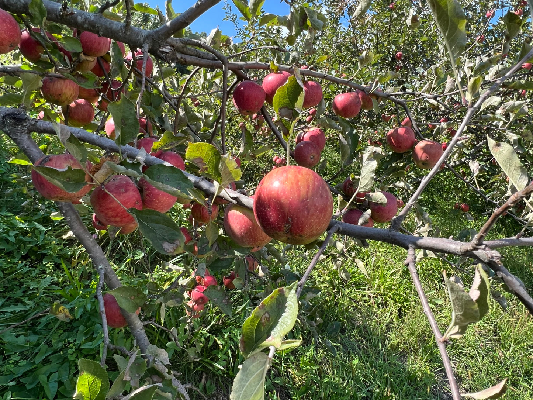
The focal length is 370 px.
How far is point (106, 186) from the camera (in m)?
0.40
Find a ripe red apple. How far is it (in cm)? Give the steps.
Location: (293, 204)
Edges: (261, 180), (325, 229)
Apparent span = sqrt((325 - 261)^2 + (229 - 180)^2) = 81 px
Actual span: about 8.6 cm
Distance from the camera = focal length * actual span / apparent span = 370 * 8.6 / 81 = 39.3 cm
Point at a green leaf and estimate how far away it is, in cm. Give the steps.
Location: (270, 320)
Edges: (243, 354), (297, 282)
Apparent span = sqrt((297 - 243)^2 + (354 - 282)^2) = 90 px
Actual span: about 6.8 cm
Distance from the camera = focal length * actual span / apparent span = 370 * 6.8 / 90 = 28.0 cm
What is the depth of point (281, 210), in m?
0.39
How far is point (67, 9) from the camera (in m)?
0.54
